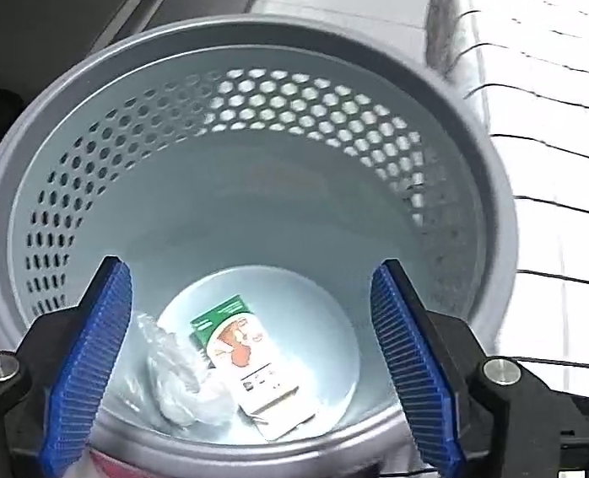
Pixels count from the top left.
Prompt: Which one's further back, the surface at (227, 448) or the surface at (300, 311)?
Response: The surface at (300, 311).

Prompt: Which one's further back, the surface at (421, 148) or the surface at (52, 449)?
Response: The surface at (421, 148).

Prompt: Which one's further back, the surface at (22, 163) or the surface at (548, 78)?
Response: The surface at (548, 78).

Prompt: Could you estimate how far the surface at (411, 307) is from the camera (cm)?
Response: 10.3 cm.

